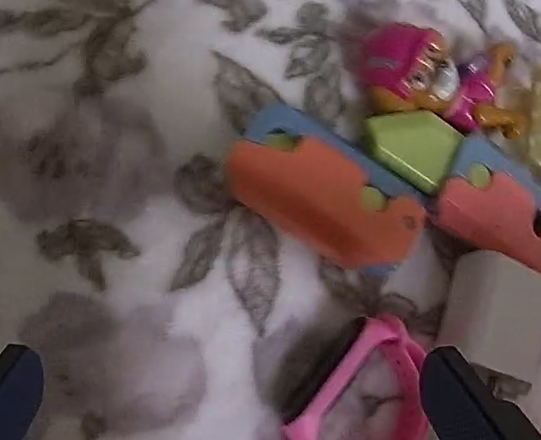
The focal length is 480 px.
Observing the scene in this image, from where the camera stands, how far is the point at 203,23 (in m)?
0.191

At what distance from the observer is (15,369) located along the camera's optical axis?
91 mm

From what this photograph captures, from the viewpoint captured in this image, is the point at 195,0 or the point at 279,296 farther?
the point at 195,0

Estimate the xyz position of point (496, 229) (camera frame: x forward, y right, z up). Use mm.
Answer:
(170, 88, -4)

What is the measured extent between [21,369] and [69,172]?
87 millimetres

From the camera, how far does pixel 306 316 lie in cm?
16.8

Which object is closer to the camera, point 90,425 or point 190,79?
point 90,425

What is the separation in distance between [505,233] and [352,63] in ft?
0.321

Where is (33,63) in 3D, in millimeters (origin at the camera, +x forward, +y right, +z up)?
(169, -96, 65)

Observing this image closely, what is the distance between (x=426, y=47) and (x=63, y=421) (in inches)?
7.50

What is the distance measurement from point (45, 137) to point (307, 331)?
12.1 cm

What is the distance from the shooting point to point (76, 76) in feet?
0.564

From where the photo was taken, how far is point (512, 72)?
8.88 inches

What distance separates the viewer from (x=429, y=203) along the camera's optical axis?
17.4 cm

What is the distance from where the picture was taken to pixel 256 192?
0.516 feet

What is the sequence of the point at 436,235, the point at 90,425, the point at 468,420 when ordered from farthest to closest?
the point at 436,235, the point at 90,425, the point at 468,420

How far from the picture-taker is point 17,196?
0.508 feet
